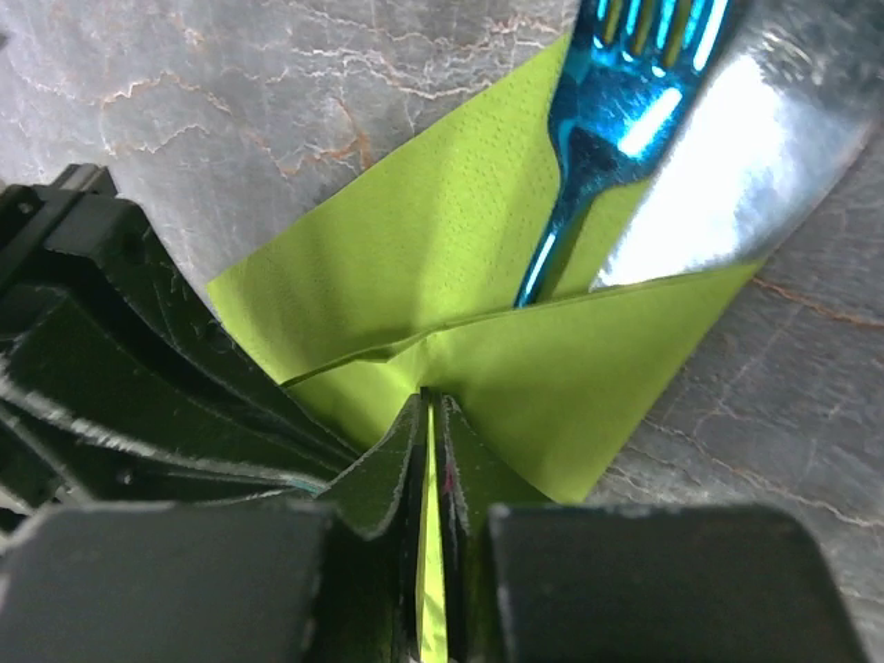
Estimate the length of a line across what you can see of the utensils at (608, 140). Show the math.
Actual span: about 2.3 cm
Edges: (550, 108), (657, 168)
Apparent span = sqrt((657 - 550)^2 + (168 - 108)^2) = 123 px
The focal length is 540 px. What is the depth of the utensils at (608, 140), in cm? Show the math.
Distance = focal length * actual span / apparent span = 540 * 2.3 / 123 = 10.1 cm
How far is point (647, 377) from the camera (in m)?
0.108
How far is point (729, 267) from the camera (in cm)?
9.1
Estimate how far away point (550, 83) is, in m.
0.099
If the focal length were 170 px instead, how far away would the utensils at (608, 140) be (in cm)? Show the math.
Distance = focal length * actual span / apparent span = 170 * 2.3 / 123 = 3.2 cm
